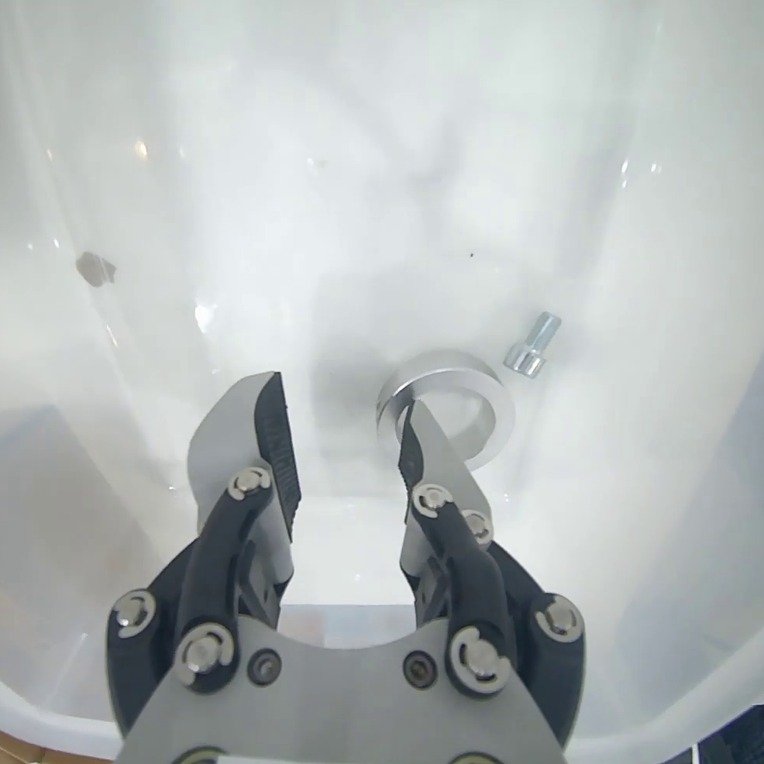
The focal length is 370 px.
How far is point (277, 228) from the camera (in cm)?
11.8
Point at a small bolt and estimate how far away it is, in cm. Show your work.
Pixel: (531, 344)
Opposite edges: (518, 372), (548, 312)
Apparent span = sqrt((548 - 518)^2 + (372 - 312)^2) = 67 px
Physical span ≈ 2.3 cm
Depth = focal length * physical span / apparent span = 370 * 2.3 / 67 = 12.7 cm
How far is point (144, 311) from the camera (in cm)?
13.4
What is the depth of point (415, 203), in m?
0.112
